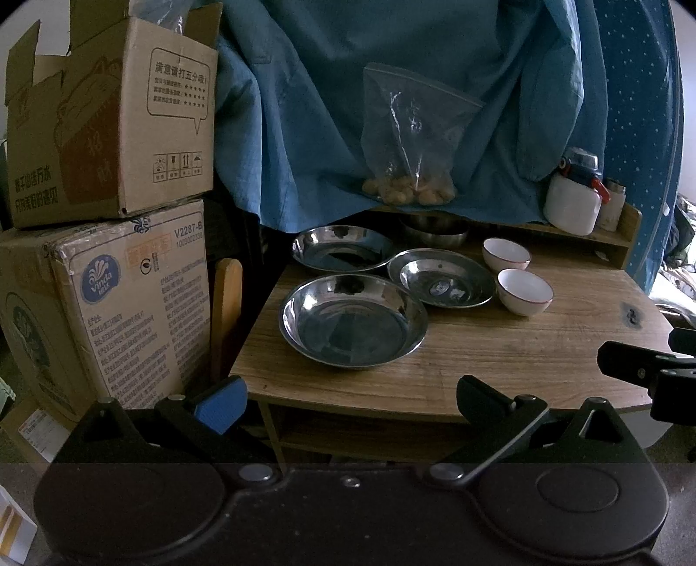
In this image, the depth of the spot at x=492, y=327 is roughly 372 millimetres.
The spot at x=437, y=298 is at a depth of 417 millimetres.
Going straight from the spot at x=605, y=331 to the spot at x=149, y=420 covers 515 millimetres.
In camera coordinates, the spot at x=423, y=42 has a depth of 350 millimetres.
